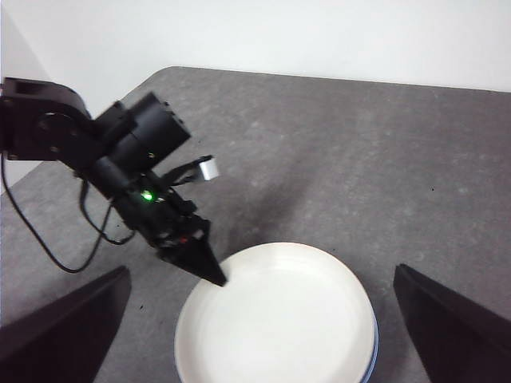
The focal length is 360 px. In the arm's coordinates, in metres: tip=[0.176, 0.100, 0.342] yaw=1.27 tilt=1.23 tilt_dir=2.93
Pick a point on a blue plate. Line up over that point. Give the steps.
Blue plate: at (375, 348)
Where the gripper would land: below the image
Gap right in the image: about 0.049 m
Gap up in the image: about 0.085 m
Image right, in the arm's axes = (cos(yaw), sin(yaw)) = (cos(1.27), sin(1.27)) = (0.296, 0.955)
Image up, in the arm's axes = (-sin(yaw), cos(yaw)) = (-0.955, 0.296)
Move = gap right * image right + gap up * image up = 0.049 * (0.296, 0.955) + 0.085 * (-0.955, 0.296) = (-0.067, 0.072) m
Goal = tip + move = (0.176, 0.100) + (-0.067, 0.072) = (0.109, 0.172) m
Length of the move = sqrt((-0.067)^2 + 0.072^2) = 0.098 m
Lined up to begin with (within 0.02 m)? 0.098 >= 0.02, so no
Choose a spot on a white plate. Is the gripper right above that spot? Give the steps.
White plate: at (275, 318)
Where the gripper would land: below the image
Gap right in the image: about -0.050 m
Gap up in the image: about 0.138 m
Image right, in the arm's axes = (cos(yaw), sin(yaw)) = (cos(1.27), sin(1.27)) = (0.296, 0.955)
Image up, in the arm's axes = (-sin(yaw), cos(yaw)) = (-0.955, 0.296)
Move = gap right * image right + gap up * image up = -0.050 * (0.296, 0.955) + 0.138 * (-0.955, 0.296) = (-0.147, -0.007) m
Goal = tip + move = (0.176, 0.100) + (-0.147, -0.007) = (0.029, 0.093) m
Length of the move = sqrt((-0.147)^2 + (-0.007)^2) = 0.147 m
Lined up (within 0.02 m)? 0.147 >= 0.02, so no
